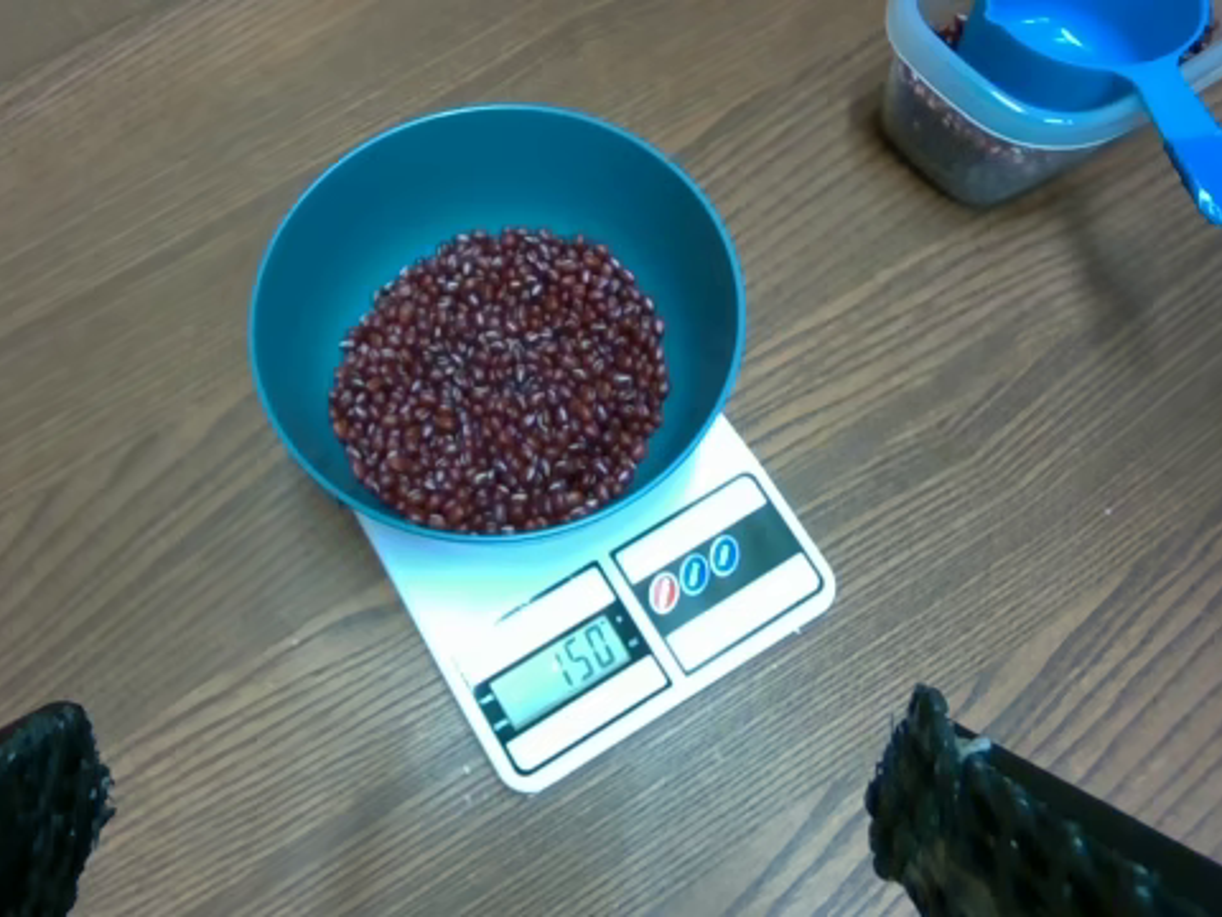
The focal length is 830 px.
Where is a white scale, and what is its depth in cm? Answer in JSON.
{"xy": [584, 625], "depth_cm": 32.2}
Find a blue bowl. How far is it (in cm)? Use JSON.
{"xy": [487, 166], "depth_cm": 32.7}
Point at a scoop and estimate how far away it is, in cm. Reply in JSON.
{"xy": [1126, 39], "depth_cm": 36.8}
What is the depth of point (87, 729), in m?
0.10
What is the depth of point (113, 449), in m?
0.38
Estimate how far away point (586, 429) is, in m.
0.31
